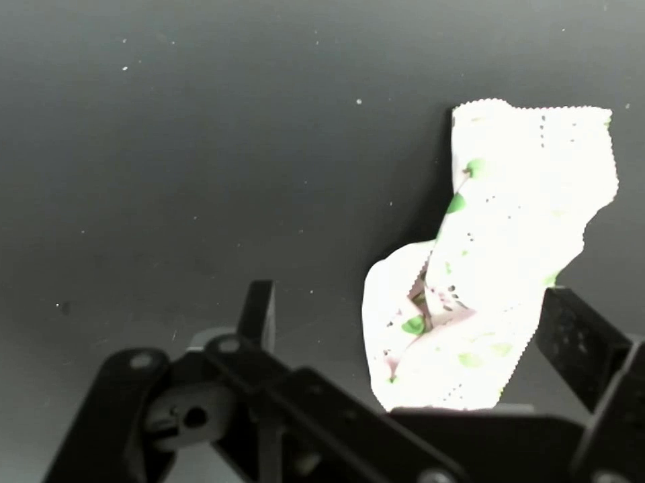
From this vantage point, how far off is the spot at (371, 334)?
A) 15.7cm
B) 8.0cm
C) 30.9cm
C) 30.9cm
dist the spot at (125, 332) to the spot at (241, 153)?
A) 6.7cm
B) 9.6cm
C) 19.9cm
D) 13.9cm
D) 13.9cm
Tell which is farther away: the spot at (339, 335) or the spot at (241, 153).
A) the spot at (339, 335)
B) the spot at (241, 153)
A) the spot at (339, 335)
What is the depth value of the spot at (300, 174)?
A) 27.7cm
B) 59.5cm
A) 27.7cm
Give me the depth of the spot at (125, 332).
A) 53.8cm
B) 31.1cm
B) 31.1cm
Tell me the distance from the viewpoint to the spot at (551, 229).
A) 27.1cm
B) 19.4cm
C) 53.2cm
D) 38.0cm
A) 27.1cm
